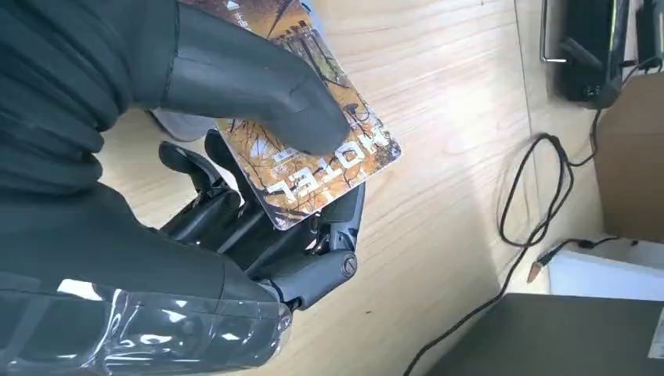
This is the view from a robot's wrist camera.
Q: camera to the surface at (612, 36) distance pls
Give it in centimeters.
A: 39.1 cm.
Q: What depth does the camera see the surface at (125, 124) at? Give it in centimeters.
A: 18.6 cm.
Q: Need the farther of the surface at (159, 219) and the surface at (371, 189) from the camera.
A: The surface at (371, 189).
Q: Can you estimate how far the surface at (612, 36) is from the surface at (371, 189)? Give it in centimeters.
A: 35.5 cm.
